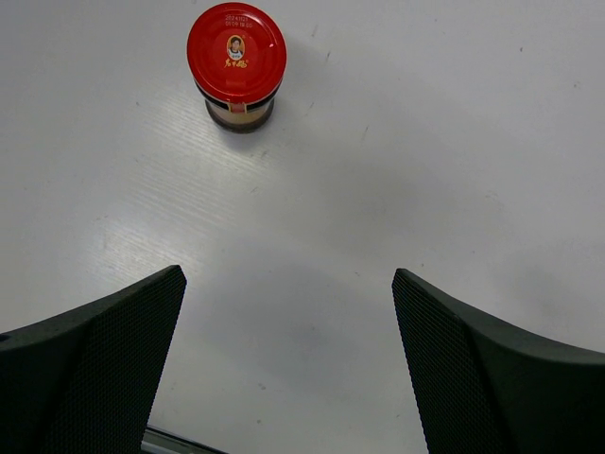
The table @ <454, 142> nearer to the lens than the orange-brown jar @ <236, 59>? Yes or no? no
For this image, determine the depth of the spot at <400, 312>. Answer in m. 0.141 metres or so.
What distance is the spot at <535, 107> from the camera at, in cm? Maybe 42.0 centimetres.
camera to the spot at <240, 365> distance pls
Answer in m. I'd estimate 0.395 metres.
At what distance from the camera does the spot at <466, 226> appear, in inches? I'd say 16.5 inches.
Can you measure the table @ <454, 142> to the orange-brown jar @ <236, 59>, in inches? It comes to 10.6 inches.
